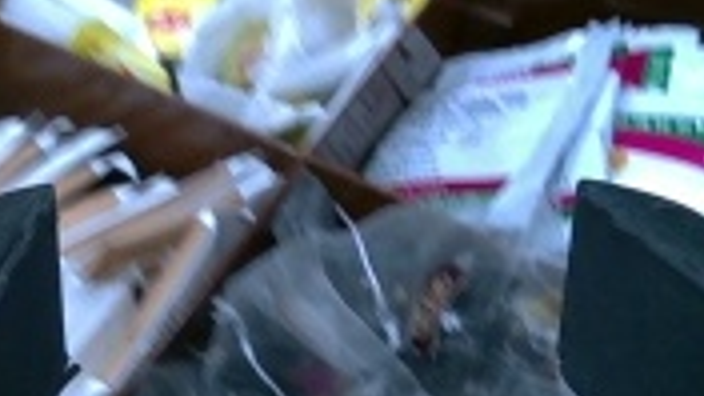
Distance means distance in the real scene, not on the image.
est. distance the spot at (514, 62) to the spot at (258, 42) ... 7.7 centimetres
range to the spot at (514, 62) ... 26.5 centimetres
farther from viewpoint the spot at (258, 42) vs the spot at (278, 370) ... The spot at (258, 42)
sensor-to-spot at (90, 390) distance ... 16.4 centimetres
